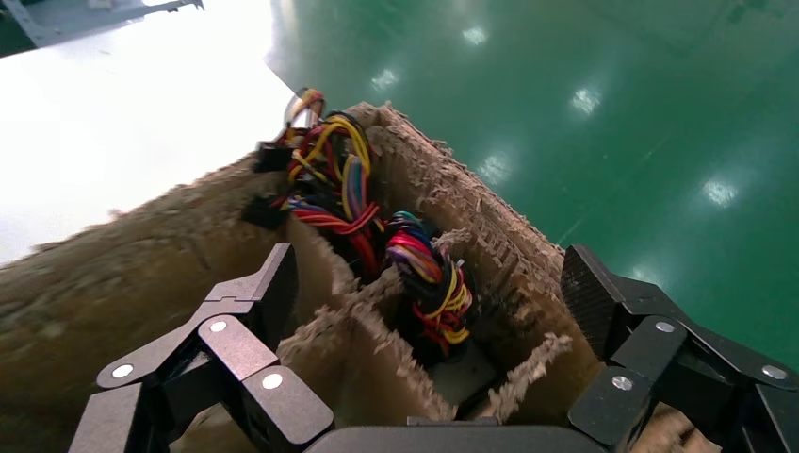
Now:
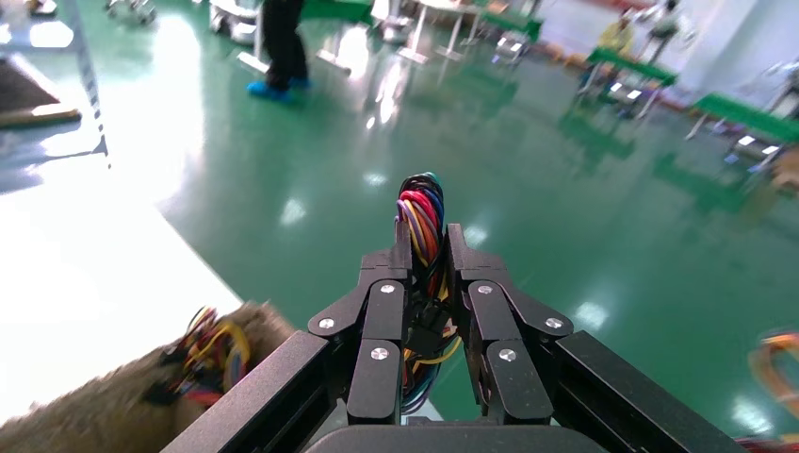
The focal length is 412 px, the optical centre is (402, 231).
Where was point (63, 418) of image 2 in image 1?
[150, 231]
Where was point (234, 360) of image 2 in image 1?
[352, 172]
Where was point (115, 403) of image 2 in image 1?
[211, 219]
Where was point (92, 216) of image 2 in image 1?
[186, 54]
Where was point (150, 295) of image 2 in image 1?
[252, 135]
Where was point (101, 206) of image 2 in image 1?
[193, 43]
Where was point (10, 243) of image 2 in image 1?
[116, 84]
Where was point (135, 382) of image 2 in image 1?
[230, 195]
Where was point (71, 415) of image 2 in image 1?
[159, 227]
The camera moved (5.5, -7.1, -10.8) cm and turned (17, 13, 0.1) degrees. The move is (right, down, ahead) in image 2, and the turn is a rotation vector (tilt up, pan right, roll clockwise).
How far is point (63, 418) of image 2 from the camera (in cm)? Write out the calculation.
Same point in image 1: (150, 231)
Lens distortion: small
With the camera's turn undone = (150, 231) rotated by (-17, -13, -0.1) degrees = (-21, 371)
Shift in x = -21 - 63 = -84 px
Pixels from centre = -21 - 402 = -423 px
Depth = (focal length * move right - pixels from centre * move ahead) / shift = (412 * 5.5 - (-423) * (-10.8)) / (-84) = (2266 - 4568.4) / (-84) = -2302.4 / (-84) = 27.4 cm
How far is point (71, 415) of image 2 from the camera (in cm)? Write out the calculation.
Same point in image 1: (159, 227)
Lens distortion: small
With the camera's turn undone = (159, 227) rotated by (-17, -13, -0.1) degrees = (-7, 366)
Shift in x = -7 - 71 = -78 px
Pixels from centre = -7 - 402 = -409 px
Depth = (focal length * move right - pixels from centre * move ahead) / shift = (412 * 5.5 - (-409) * (-10.8)) / (-78) = (2266 - 4417.2) / (-78) = -2151.2 / (-78) = 27.6 cm
